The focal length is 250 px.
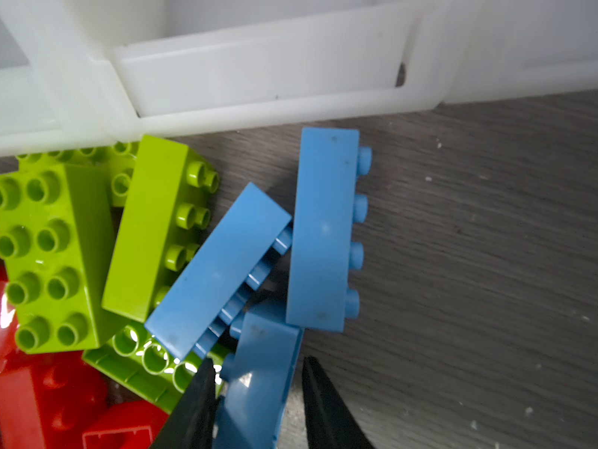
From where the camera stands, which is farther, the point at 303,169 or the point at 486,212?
the point at 486,212

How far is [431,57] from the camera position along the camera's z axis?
0.262 feet

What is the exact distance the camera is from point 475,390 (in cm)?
11.7

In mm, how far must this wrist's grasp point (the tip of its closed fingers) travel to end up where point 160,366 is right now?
50

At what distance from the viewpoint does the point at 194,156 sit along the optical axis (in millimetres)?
91

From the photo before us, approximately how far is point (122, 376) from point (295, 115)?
0.126 metres

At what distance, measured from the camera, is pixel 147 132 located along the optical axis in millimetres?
87

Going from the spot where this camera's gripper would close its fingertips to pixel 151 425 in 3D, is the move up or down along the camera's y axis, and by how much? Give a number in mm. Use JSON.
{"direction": "down", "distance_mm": 26}

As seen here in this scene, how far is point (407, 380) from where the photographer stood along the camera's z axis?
117 millimetres

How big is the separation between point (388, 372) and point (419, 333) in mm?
21

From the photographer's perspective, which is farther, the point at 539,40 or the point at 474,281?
the point at 474,281

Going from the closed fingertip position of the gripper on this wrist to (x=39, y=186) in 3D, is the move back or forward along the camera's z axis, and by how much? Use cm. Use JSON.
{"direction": "back", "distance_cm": 1.7}

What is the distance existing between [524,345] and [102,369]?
0.180 metres

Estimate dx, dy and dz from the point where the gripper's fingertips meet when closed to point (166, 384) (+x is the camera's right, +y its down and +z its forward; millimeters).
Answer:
(-45, 18, 14)

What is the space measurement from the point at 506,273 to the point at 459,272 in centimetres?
1.8

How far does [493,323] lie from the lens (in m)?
0.118

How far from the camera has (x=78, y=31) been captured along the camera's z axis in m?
0.064

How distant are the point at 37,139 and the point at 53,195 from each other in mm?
31

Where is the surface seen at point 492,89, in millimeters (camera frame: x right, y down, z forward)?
(59, -39, 88)

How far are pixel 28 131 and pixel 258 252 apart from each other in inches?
3.94

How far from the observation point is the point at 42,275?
0.256 feet

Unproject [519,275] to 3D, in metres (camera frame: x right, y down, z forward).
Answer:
(0.089, 0.020, 0.119)

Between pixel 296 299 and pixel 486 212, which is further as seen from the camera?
pixel 486 212

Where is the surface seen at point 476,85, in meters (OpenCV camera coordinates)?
(0.053, -0.040, 0.086)

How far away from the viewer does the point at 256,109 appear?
8.6cm
